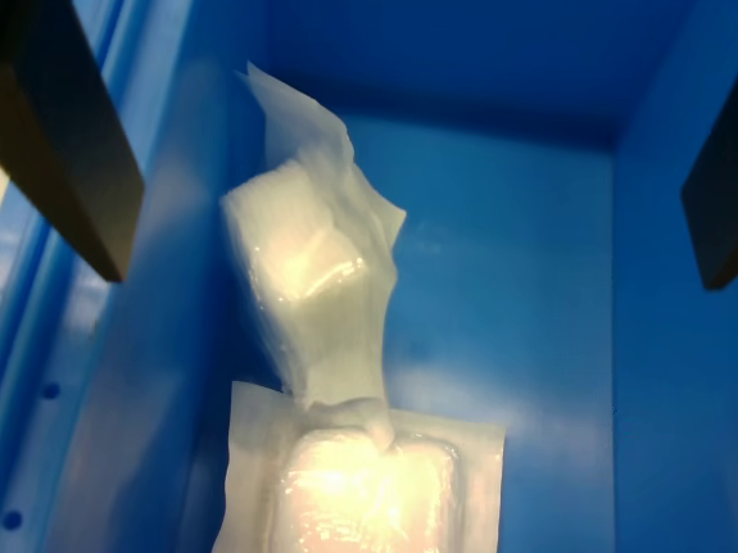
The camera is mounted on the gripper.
which of the point at (521, 402) and the point at (194, 290) does the camera see from farther away

the point at (521, 402)

Estimate the extra distance from the camera to the point at (428, 280) compared with the point at (153, 395). Use m. Round it.

0.09 meters

Work out how far the point at (44, 343) is from the camera's viewpoint. Use m. Round it.

0.13 meters

Estimate how far from the lens the point at (105, 391) is. Use m. Round it.

0.14 meters

Give me the depth of the point at (583, 202). Use m. Round it.

0.28 meters

